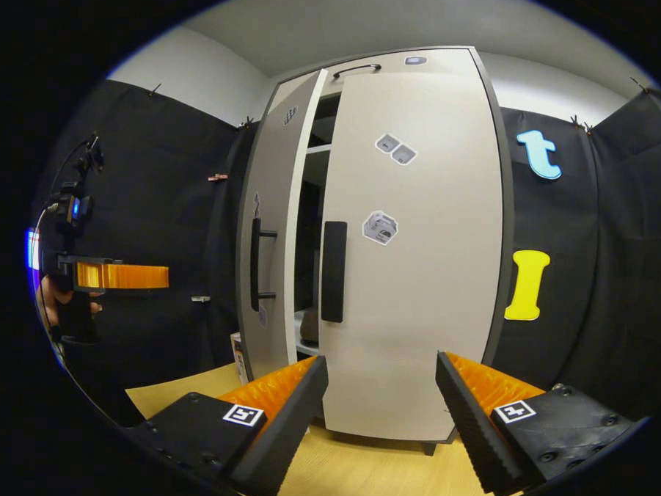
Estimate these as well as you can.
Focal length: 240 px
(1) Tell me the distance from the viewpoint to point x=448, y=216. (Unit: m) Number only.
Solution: 0.307
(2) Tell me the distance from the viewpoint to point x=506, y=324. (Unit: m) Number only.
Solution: 0.750
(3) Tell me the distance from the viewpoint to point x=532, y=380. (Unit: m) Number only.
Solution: 0.631
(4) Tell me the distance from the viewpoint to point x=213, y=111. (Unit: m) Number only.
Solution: 1.302
